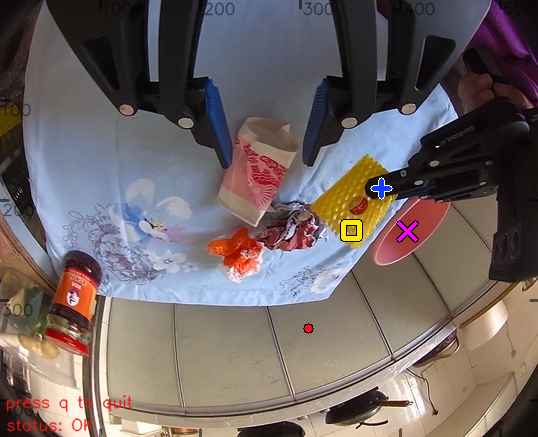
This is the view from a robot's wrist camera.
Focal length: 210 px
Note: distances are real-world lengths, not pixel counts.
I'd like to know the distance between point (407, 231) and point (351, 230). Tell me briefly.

Estimated: 15.3 inches.

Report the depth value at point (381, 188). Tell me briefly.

That's 6.0 inches.

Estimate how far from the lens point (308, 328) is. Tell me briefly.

Depth: 27.0 inches.

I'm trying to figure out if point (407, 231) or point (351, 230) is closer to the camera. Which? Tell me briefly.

It looks like point (351, 230) is nearer.

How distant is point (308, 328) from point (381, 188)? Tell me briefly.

approx 27.6 inches

